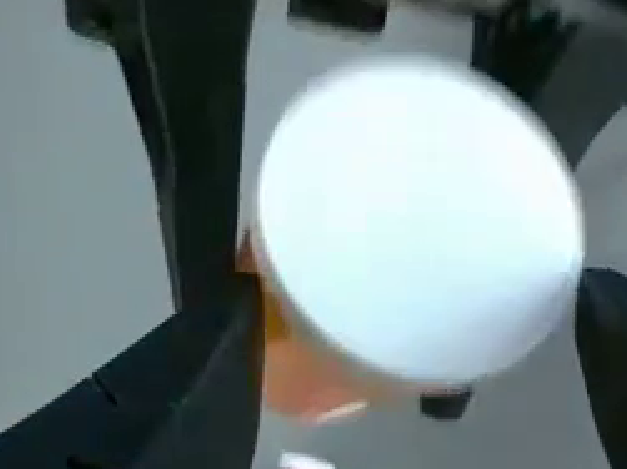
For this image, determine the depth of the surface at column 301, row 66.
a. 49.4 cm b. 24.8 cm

a

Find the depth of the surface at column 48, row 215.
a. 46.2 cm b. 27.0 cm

a

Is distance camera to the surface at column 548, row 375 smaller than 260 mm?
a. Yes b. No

b

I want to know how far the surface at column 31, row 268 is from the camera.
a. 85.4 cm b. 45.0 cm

b

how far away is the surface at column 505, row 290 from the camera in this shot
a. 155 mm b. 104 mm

b

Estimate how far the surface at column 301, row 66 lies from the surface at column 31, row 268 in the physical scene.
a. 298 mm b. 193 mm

b

